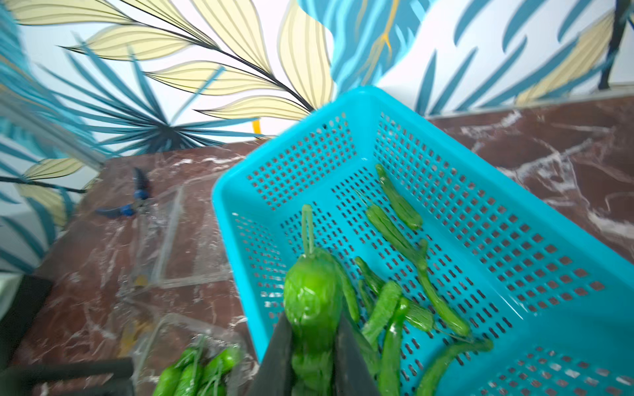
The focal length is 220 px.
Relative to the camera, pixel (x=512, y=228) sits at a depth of 204 mm.
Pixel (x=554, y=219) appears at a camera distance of 177 mm.
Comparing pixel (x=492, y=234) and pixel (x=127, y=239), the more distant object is pixel (x=127, y=239).
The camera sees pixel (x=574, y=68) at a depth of 331 mm.
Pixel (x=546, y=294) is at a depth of 201 mm.
